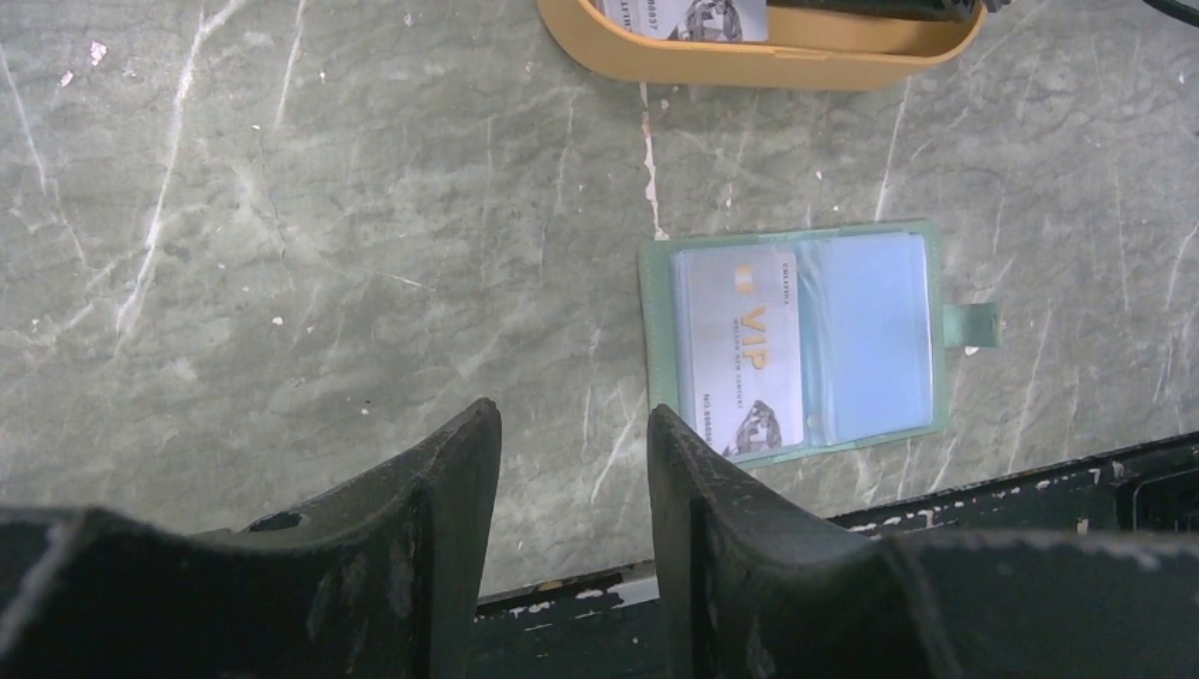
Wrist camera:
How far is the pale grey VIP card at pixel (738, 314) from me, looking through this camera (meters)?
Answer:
0.259 meters
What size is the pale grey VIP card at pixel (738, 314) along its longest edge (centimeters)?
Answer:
8.9 centimeters
